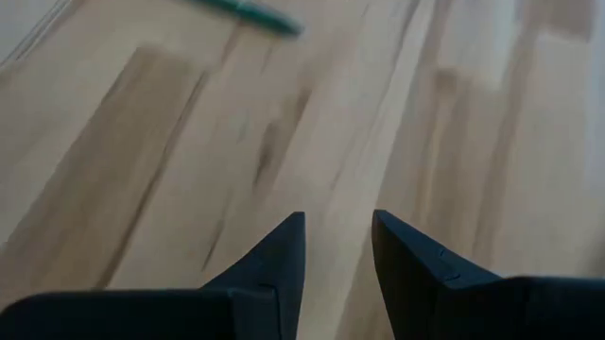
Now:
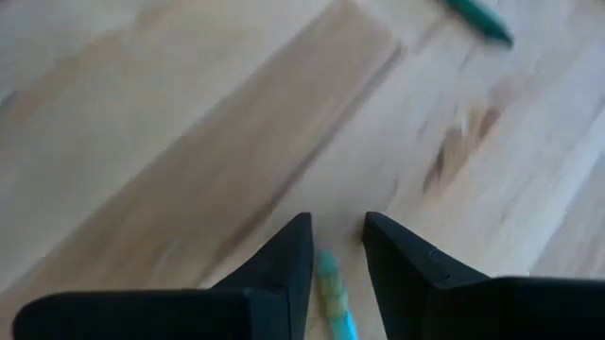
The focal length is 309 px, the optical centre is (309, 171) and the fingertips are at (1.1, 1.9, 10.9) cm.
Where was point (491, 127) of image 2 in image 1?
[305, 105]
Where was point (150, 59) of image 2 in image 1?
out of view
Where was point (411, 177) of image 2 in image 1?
[242, 180]
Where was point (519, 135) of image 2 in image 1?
[329, 105]
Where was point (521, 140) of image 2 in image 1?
[331, 109]
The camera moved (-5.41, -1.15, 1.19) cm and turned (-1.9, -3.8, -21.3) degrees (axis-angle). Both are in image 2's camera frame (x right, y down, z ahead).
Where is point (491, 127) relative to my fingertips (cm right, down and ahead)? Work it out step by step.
In image 1: (305, 105)
Lens distortion: small
Corrected for the turn = (305, 105) rotated by (1.9, 3.8, 21.3) degrees = (352, 101)
Shift in x = 352 − 491 = -139 px
Pixels from centre = 352 − 309 = 43 px
Depth = (focal length × move right − pixels from centre × move ahead) ÷ shift = (309 × (-5.41) − 43 × 1.19) ÷ (-139) = (-1671.69 − 51.17) ÷ (-139) = -1722.86 ÷ (-139) = 12.4 cm
Right of the camera = (x − centre x) × depth ÷ focal length = (491 − 309) × 12.4 ÷ 309 = 7.3 cm
Down from the camera = (y − centre y) × depth ÷ focal length = (127 − 171) × 12.4 ÷ 309 = -1.8 cm
From the fingertips = (right, down, depth) − fingertips = (7.3, -1.8, 12.4) − (1.1, 1.9, 10.9) = (6.2, -3.7, 1.5) cm
Is that point where the fingertips would close? no
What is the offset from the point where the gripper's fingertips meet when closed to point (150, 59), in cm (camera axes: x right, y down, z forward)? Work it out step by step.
In image 1: out of view, so can't triangulate
Estimated depth ≈ 11.5 cm
Right of the camera = (x − centre x) × depth ÷ focal length = (150 − 309) × 11.5 ÷ 309 = -5.9 cm
Down from the camera = (y − centre y) × depth ÷ focal length = (59 − 171) × 11.5 ÷ 309 = -4.2 cm
From the fingertips = (right, down, depth) − fingertips = (-5.9, -4.2, 11.5) − (1.1, 1.9, 10.9) = (-7.0, -6.1, 0.6) cm
Is that point where the fingertips would close? no
